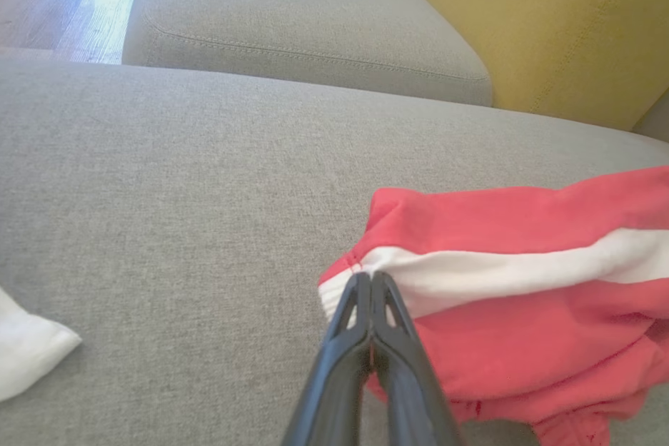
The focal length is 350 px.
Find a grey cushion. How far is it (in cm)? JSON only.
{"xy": [338, 33], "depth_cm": 48.5}
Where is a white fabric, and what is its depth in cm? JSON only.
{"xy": [446, 277], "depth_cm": 11.9}
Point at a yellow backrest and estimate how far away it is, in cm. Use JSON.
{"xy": [586, 43], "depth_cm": 52.6}
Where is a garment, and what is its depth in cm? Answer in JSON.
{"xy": [564, 282], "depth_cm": 14.0}
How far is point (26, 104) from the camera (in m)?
0.208
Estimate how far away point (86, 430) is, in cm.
11.7
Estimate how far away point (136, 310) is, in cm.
14.5
